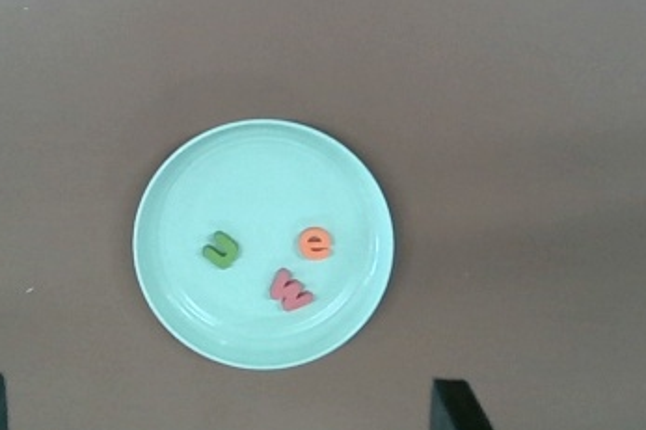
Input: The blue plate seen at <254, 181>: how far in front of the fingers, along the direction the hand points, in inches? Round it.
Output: approximately 15 in
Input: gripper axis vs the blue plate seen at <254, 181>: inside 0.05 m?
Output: yes
